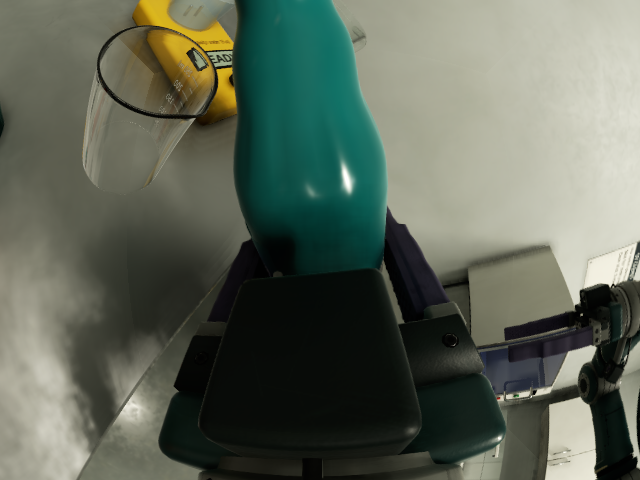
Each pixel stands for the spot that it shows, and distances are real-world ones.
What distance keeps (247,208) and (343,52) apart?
0.058 metres

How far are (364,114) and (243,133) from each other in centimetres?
3.7

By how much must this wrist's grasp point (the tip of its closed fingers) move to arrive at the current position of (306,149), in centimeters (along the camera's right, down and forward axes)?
(-0.6, -0.8, -10.6)

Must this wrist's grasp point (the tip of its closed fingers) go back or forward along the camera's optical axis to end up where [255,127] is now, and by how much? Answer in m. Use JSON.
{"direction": "back", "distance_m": 0.105}

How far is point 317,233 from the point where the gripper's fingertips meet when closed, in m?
0.096

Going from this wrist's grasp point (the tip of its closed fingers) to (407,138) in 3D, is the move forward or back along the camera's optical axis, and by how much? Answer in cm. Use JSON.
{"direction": "forward", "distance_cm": 38.7}

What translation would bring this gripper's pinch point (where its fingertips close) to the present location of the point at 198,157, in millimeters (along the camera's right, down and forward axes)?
(-113, -59, 29)

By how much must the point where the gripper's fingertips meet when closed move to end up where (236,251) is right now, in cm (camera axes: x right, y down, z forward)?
(-7.7, 2.6, 4.2)

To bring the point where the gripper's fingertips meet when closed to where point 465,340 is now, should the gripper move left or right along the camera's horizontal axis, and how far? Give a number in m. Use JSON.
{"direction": "right", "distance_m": 0.035}

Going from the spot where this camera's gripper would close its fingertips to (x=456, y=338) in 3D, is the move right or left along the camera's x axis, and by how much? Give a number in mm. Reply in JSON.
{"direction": "right", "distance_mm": 33}

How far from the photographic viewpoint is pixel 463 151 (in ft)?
1.685

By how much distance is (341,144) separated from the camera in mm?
63

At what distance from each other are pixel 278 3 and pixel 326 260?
8.5 centimetres

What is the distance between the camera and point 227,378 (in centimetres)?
3.1

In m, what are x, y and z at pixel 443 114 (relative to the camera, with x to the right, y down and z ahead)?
(0.293, -0.298, 0.481)

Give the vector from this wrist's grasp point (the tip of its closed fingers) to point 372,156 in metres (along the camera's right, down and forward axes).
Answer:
(0.013, -0.009, -0.098)

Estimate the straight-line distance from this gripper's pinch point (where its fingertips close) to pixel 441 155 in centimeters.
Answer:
52.3

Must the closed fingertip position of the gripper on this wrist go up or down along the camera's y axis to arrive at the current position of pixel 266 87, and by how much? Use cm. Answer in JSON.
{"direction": "up", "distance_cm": 2.6}

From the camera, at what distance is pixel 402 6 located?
350 mm

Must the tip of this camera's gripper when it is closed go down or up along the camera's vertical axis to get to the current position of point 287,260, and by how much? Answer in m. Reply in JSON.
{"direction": "down", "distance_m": 0.023}
